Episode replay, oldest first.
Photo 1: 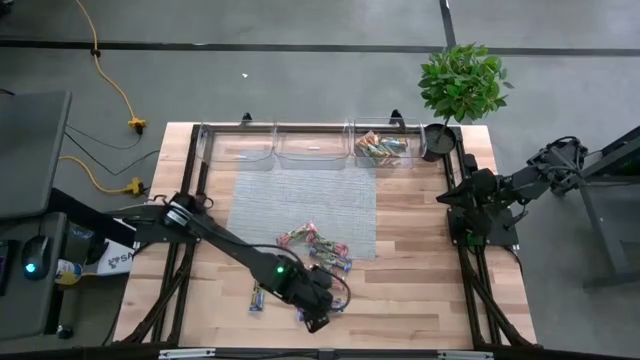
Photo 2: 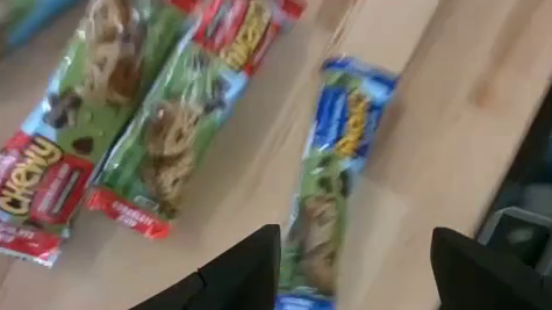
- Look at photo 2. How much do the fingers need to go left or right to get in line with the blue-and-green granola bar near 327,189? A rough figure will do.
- Left: 1 cm
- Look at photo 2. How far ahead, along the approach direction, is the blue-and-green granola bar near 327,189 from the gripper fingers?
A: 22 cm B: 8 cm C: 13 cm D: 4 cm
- B: 8 cm
